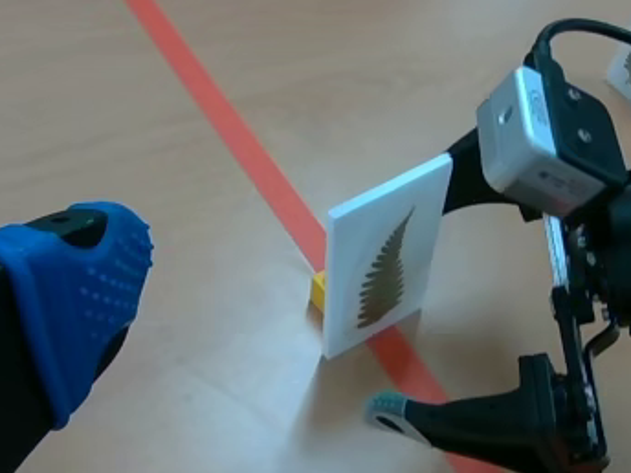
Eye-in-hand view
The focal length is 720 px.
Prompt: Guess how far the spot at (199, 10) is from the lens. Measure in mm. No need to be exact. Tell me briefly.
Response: 537 millimeters from the camera.

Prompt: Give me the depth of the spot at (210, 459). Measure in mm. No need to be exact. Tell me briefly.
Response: I'd say 328 millimeters.

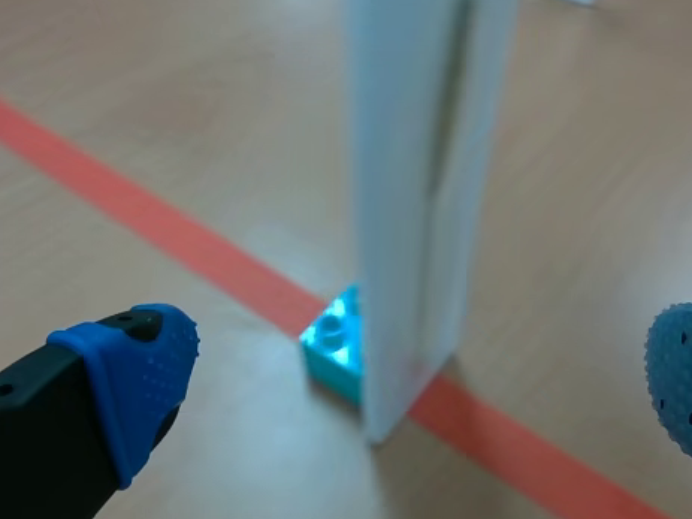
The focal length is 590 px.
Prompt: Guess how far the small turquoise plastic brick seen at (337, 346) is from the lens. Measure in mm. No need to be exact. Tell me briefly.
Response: 175 millimeters from the camera.

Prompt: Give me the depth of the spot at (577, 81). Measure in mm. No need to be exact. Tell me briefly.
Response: I'd say 298 millimeters.

